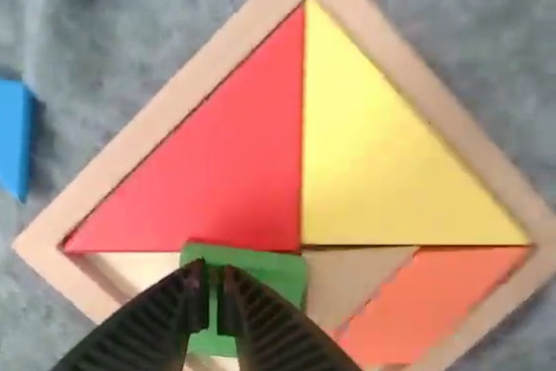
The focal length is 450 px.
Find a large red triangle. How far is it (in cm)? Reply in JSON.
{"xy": [219, 174], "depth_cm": 12.6}
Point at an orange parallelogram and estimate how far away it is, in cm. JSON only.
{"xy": [427, 298], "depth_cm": 13.6}
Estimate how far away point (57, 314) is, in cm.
14.3
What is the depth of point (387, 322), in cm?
13.8
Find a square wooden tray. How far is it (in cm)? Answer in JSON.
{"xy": [153, 125], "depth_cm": 12.5}
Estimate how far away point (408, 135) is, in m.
0.125
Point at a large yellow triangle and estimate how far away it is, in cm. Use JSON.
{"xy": [377, 164], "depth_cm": 12.6}
